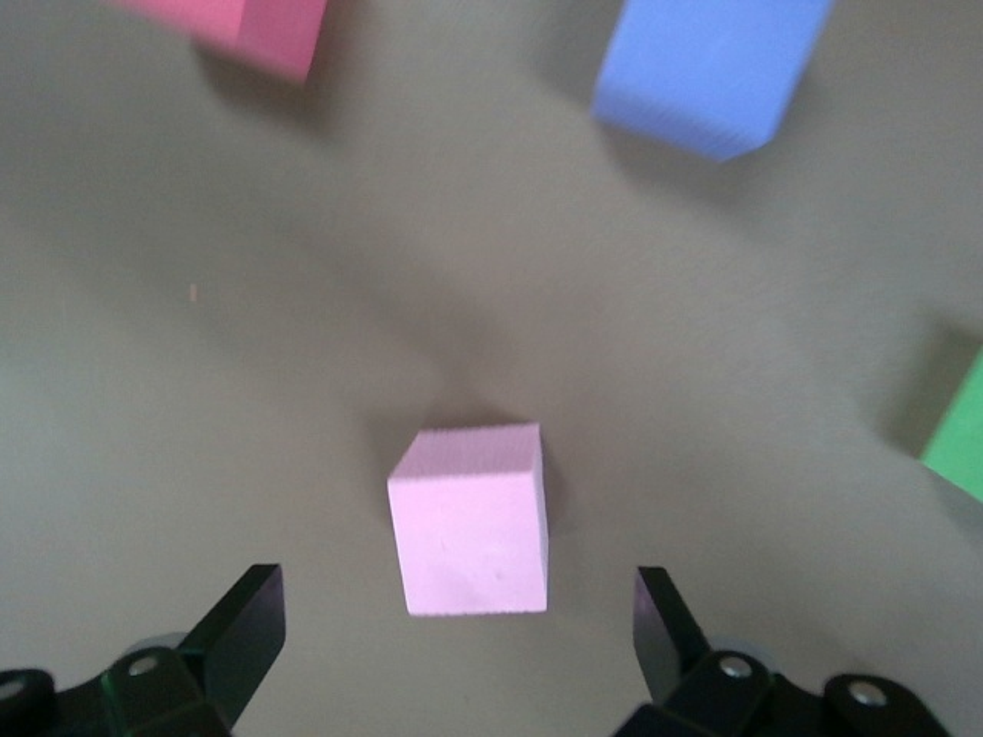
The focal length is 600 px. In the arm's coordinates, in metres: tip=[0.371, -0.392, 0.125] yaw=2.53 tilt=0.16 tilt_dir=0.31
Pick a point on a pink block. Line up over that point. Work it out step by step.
Pink block: pixel (466, 487)
Going straight down, the gripper lands at: (487, 497)
Gap right in the image ≈ -0.008 m
Gap up in the image ≈ 0.004 m
Image right, in the arm's axes = (cos(yaw), sin(yaw)) = (cos(2.53), sin(2.53)) = (-0.819, 0.574)
Image up, in the arm's axes = (-sin(yaw), cos(yaw)) = (-0.574, -0.819)
Move = gap right × image right + gap up × image up = -0.008 × (-0.819, 0.574) + 0.004 × (-0.574, -0.819) = (0.004, -0.008) m
New position = tip + move = (0.371, -0.392) + (0.004, -0.008) = (0.375, -0.400) m
Distance to move = √(0.004² + (-0.008)²) = 0.009 m
Lined up already (within 0.02 m)? 0.009 < 0.02, so yes
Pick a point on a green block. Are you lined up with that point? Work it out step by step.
Green block: pixel (954, 452)
Going straight down, the gripper lands at: (487, 497)
Gap right in the image ≈ 0.200 m
Gap up in the image ≈ 0.004 m
Image right, in the arm's axes = (cos(yaw), sin(yaw)) = (cos(2.53), sin(2.53)) = (-0.819, 0.574)
Image up, in the arm's axes = (-sin(yaw), cos(yaw)) = (-0.574, -0.819)
Move = gap right × image right + gap up × image up = 0.200 × (-0.819, 0.574) + 0.004 × (-0.574, -0.819) = (-0.166, 0.112) m
New position = tip + move = (0.371, -0.392) + (-0.166, 0.112) = (0.205, -0.280) m
Distance to move = √((-0.166)² + 0.112²) = 0.200 m
Lined up (within 0.02 m)? 0.200 ≥ 0.02, so no
